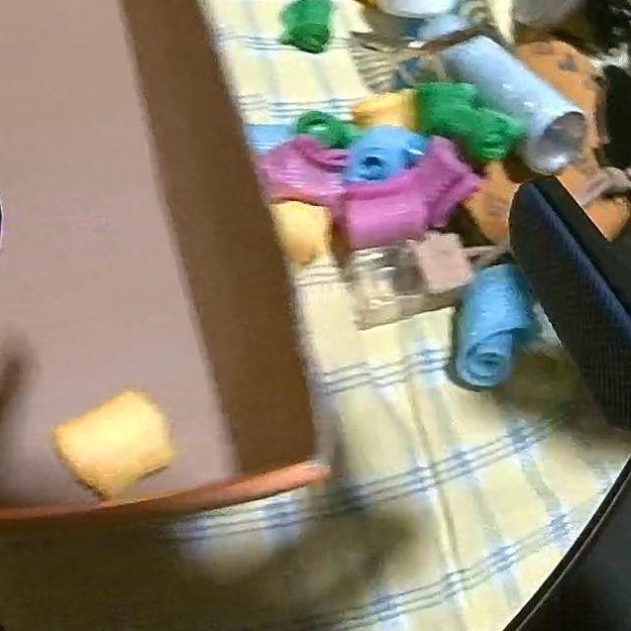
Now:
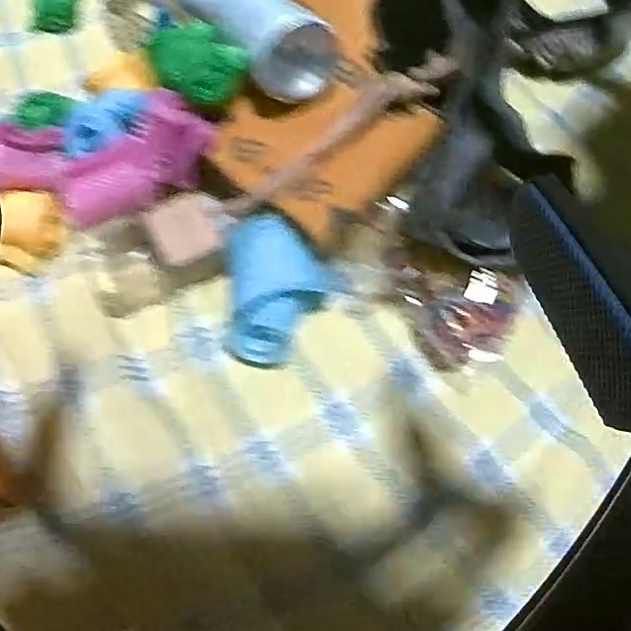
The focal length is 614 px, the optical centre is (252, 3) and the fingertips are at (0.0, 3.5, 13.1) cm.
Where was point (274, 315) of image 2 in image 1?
[501, 347]
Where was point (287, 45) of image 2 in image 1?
[556, 126]
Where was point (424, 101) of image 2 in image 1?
[628, 196]
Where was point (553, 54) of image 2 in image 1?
out of view
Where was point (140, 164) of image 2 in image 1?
[417, 200]
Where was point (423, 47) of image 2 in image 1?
out of view
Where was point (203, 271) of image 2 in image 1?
[443, 302]
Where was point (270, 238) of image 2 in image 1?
[510, 283]
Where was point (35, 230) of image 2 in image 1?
[315, 241]
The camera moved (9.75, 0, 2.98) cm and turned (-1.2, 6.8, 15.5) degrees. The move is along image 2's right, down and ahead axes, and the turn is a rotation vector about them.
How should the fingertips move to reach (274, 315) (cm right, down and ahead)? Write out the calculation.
Match in image 1: (501, 347)
Lens distortion: too large to triangulate
Estimated depth ~ 18.2 cm
Right of the camera ~ 0.7 cm
Down from the camera ~ 10.2 cm
From the fingertips = (right, down, depth) - fingertips = (0.7, 10.2, 18.2) - (0.0, 3.5, 13.1) = (0.7, 6.7, 5.1) cm
Between the fingers? no
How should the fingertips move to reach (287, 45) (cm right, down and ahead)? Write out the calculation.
Match in image 1: (556, 126)
Lens distortion: too large to triangulate
Estimated depth ~ 21.8 cm
Right of the camera = (x - centre x) * depth / focal length = (287 - 252) * 21.8 / 614 = 1.2 cm
Down from the camera = (y - centre y) * depth / focal length = (45 - 3) * 21.8 / 614 = 1.5 cm
From the fingertips = (right, down, depth) - fingertips = (1.2, 1.5, 21.8) - (0.0, 3.5, 13.1) = (1.2, -2.0, 8.7) cm
Between the fingers? no
